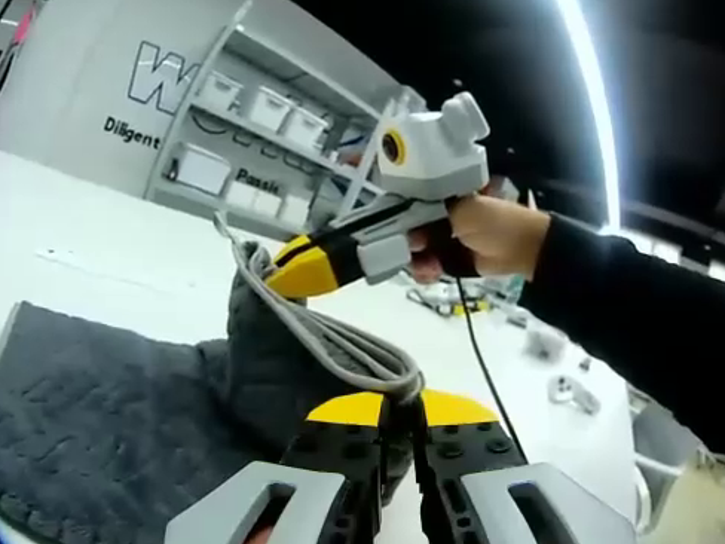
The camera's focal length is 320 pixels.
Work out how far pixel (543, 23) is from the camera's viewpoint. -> Approximately 1485 mm
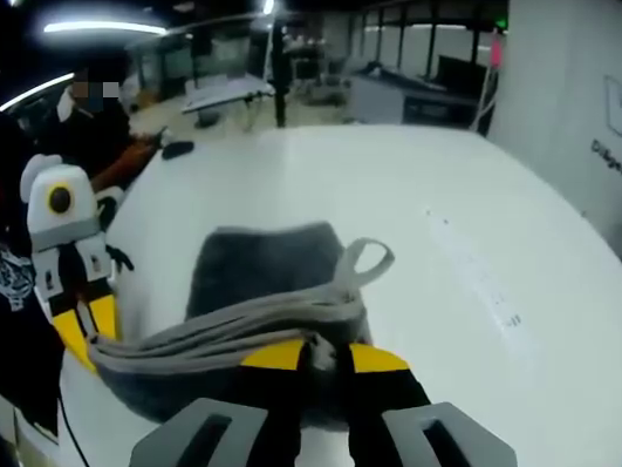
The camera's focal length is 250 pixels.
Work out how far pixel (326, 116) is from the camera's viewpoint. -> Approximately 3057 mm
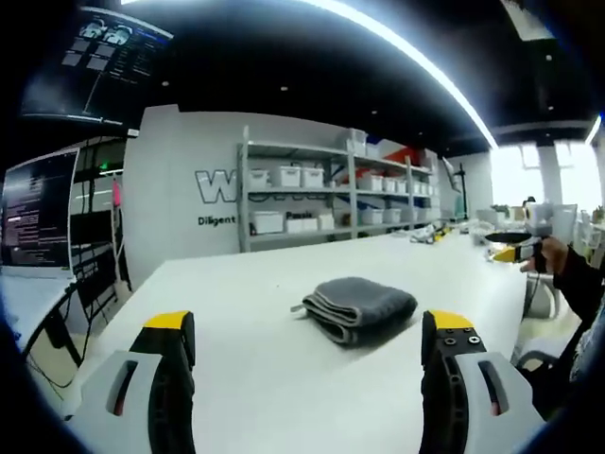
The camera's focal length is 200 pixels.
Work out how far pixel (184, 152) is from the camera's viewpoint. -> Approximately 2287 mm
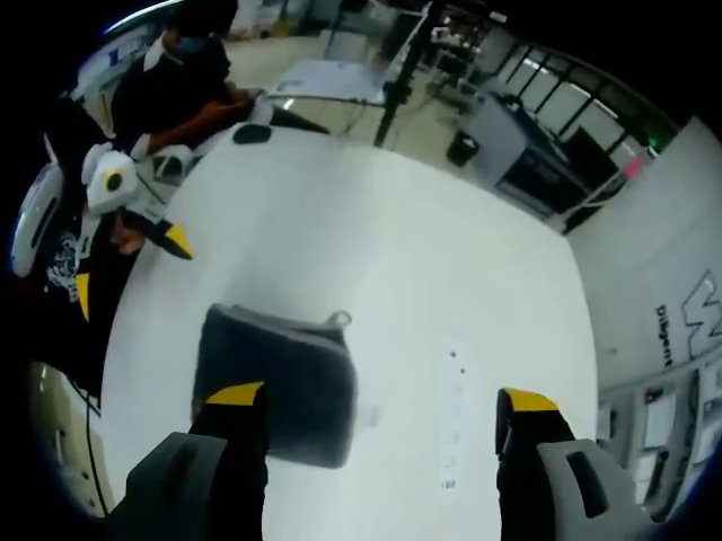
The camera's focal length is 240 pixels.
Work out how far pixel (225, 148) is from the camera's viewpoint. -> Approximately 409 mm
